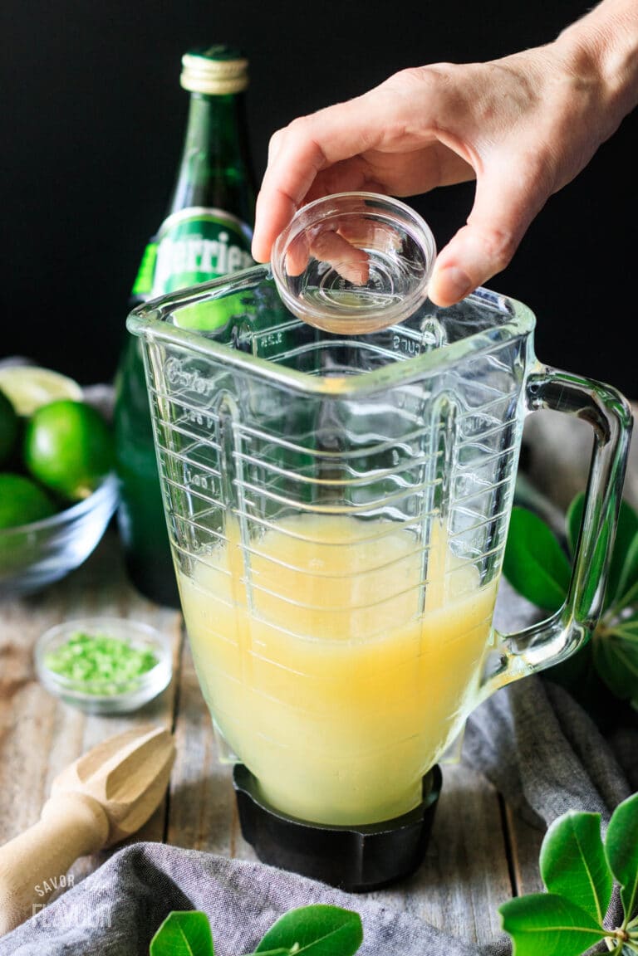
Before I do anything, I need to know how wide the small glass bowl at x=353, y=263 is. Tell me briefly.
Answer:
The small glass bowl at x=353, y=263: about 6.6 cm.
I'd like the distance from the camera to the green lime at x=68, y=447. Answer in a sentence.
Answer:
It's 93.8 cm away.
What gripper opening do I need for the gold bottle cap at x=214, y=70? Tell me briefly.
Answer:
Somewhere near 3.2 cm.
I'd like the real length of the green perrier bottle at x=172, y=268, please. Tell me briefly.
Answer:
around 28.1 cm
